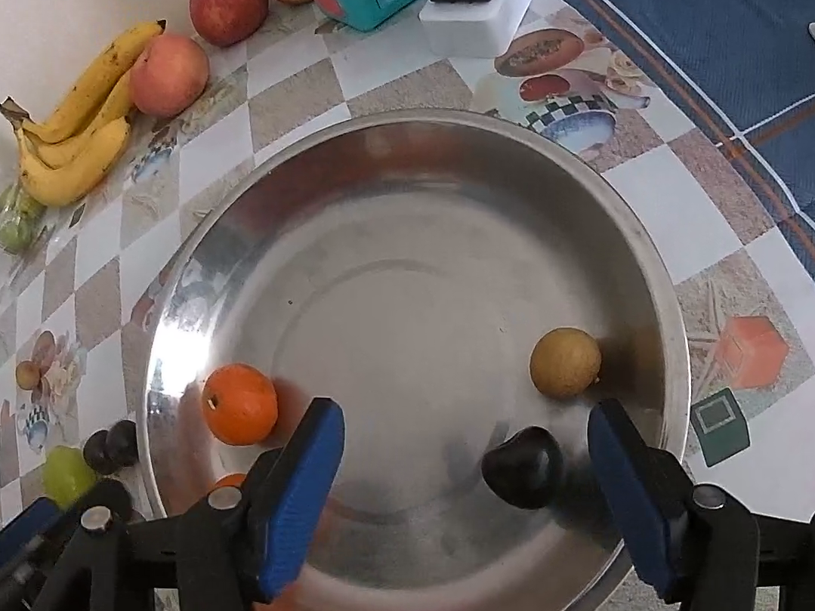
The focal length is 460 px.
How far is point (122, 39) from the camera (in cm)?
28.9
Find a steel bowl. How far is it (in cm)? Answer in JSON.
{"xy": [390, 267], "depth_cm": 20.7}
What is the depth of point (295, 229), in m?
0.222
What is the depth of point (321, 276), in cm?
21.5
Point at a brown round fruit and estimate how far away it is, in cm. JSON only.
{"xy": [567, 359], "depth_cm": 15.0}
